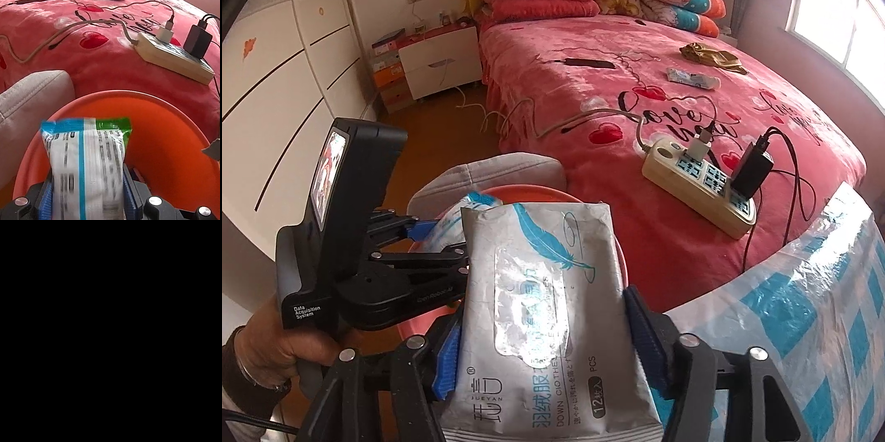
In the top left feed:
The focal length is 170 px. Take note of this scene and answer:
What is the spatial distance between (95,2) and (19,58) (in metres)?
0.36

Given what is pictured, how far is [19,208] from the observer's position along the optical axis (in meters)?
0.06

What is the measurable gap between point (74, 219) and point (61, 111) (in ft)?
0.32

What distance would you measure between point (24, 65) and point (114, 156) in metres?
0.33

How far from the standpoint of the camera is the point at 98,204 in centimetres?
8.0

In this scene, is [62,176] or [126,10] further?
[126,10]

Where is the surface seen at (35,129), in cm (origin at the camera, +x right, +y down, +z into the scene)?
(-10.3, 2.6, 22.0)

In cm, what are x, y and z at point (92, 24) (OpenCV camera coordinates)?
(-3.4, -19.7, 35.6)

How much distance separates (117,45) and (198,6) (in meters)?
2.62

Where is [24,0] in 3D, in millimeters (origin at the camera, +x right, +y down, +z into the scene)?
(-284, -404, 459)

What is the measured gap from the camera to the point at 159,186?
20.4 centimetres

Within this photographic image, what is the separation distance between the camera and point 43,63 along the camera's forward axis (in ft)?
1.03

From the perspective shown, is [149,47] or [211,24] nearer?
[149,47]

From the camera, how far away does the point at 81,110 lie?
0.537 ft

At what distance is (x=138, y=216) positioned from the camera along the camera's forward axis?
69 millimetres

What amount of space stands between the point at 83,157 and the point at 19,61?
338 mm

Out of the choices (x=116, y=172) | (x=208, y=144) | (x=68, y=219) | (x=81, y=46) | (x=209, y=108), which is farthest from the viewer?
(x=81, y=46)

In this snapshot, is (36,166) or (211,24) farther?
(211,24)

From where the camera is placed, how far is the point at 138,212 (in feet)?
0.23

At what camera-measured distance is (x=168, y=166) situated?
0.20 meters

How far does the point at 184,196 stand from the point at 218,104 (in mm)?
188

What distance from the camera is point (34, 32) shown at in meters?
0.33

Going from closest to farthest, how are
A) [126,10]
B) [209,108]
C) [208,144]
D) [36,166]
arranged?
[36,166] → [208,144] → [209,108] → [126,10]
